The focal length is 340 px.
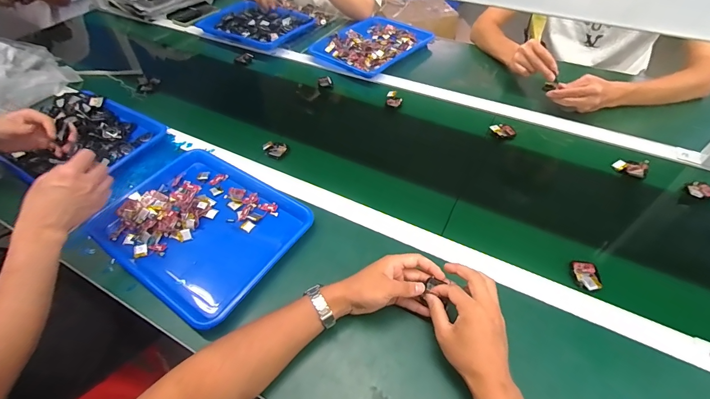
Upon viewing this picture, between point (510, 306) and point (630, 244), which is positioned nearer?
point (510, 306)

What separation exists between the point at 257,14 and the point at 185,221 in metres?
0.800

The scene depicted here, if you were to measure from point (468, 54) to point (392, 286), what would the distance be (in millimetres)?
813

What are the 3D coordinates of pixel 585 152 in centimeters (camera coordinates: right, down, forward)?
(55.4, -11.3, 81.9)

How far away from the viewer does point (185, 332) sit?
526 mm

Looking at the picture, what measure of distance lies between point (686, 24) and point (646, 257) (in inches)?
29.29

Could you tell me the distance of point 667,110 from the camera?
0.771 metres

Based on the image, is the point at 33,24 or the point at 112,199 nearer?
the point at 112,199

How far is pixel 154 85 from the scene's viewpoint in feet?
2.795

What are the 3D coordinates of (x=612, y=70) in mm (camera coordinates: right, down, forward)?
(757, -380, 1006)

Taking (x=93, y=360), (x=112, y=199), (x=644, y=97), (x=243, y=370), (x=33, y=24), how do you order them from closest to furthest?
(x=243, y=370), (x=112, y=199), (x=93, y=360), (x=644, y=97), (x=33, y=24)

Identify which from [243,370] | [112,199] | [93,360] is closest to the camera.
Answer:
[243,370]

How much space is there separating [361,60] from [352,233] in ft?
1.788

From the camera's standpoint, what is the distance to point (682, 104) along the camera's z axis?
0.775 meters

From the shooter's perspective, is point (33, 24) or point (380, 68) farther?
point (33, 24)

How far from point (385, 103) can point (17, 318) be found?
2.452ft

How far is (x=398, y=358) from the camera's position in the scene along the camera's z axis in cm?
45.5

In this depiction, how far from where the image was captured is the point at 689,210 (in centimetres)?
72.2

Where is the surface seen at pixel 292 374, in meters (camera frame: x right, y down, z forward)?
(-0.081, 0.227, 0.443)

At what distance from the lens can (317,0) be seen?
118.4cm

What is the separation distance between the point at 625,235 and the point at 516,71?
492 mm

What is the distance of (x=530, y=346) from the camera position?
0.476 m

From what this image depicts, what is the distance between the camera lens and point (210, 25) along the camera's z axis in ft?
3.643
